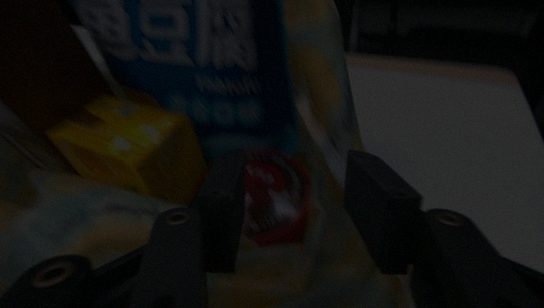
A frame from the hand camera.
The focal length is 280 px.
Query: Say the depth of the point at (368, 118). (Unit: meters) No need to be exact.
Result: The point at (368, 118) sits about 0.31 m away.
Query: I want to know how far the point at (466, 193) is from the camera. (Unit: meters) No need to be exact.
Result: It's 0.23 m away.
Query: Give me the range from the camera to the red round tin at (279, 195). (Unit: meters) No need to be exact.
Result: 0.14 m from the camera.
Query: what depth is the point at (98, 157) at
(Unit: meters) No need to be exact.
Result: It's about 0.14 m away.
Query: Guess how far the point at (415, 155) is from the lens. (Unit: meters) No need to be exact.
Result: Estimated at 0.26 m.
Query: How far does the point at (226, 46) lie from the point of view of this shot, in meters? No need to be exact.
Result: About 0.15 m from the camera.
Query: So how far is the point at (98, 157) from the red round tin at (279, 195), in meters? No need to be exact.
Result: It's about 0.09 m.
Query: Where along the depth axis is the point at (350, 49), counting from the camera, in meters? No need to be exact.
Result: I'd estimate 1.63 m.
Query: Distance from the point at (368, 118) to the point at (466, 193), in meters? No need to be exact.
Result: 0.12 m
